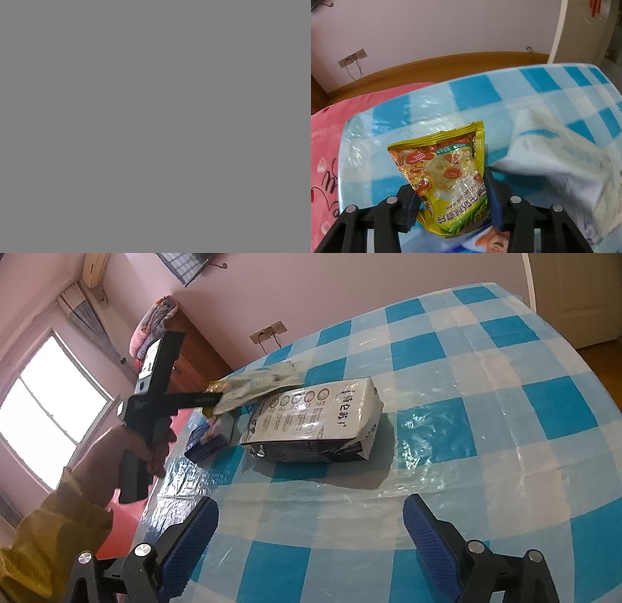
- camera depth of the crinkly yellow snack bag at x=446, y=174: 10 centimeters.
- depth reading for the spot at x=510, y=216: 6 centimeters.
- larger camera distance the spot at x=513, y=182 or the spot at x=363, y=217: The spot at x=513, y=182.
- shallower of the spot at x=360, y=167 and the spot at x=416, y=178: The spot at x=416, y=178.
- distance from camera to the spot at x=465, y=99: 18 centimeters.
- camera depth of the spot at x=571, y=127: 15 centimeters.
